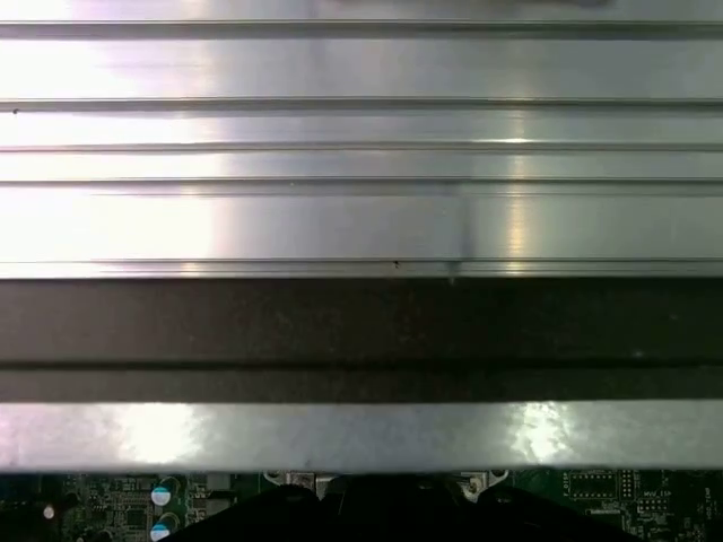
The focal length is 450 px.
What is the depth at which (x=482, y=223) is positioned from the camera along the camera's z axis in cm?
21.1

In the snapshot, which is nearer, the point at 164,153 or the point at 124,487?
the point at 124,487

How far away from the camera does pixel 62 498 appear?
0.608ft

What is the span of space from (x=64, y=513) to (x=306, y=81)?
0.22m

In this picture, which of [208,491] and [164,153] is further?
[164,153]

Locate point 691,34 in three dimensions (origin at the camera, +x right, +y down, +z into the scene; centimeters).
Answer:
(16.4, -12.0, 21.9)

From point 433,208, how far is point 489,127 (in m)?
0.05

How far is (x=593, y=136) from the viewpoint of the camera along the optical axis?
215mm

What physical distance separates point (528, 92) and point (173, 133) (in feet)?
0.57

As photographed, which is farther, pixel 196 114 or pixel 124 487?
pixel 196 114

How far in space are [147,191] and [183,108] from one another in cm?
4.4

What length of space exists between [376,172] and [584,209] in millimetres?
100

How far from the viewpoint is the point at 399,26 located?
0.22 metres

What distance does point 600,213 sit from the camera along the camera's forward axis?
210 millimetres

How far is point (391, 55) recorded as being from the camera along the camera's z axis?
8.59 inches

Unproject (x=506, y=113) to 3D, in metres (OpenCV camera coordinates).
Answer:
(0.071, -0.080, 0.217)

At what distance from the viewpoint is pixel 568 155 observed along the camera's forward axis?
21.4 cm

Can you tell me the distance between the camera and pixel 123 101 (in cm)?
21.6

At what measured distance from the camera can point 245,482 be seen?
186mm

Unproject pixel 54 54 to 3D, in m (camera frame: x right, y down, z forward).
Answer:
(-0.151, -0.109, 0.217)

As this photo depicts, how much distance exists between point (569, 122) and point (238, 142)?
161 millimetres
